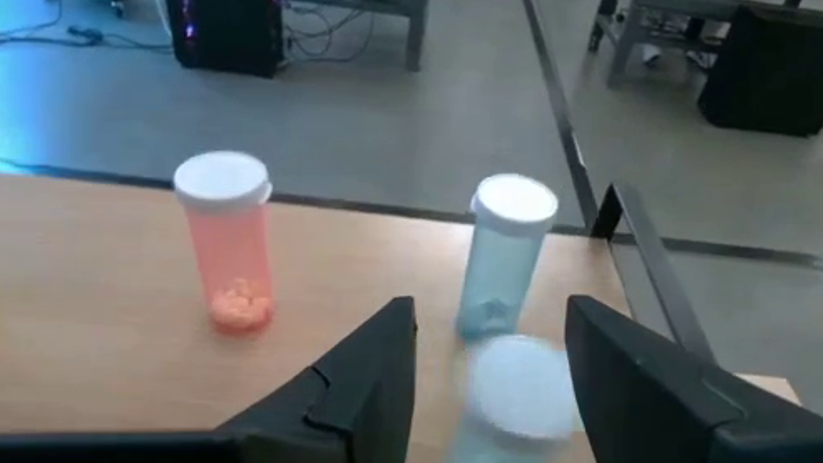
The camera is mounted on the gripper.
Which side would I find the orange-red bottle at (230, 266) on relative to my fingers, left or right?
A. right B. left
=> B
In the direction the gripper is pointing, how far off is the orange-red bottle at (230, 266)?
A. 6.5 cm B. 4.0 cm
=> A
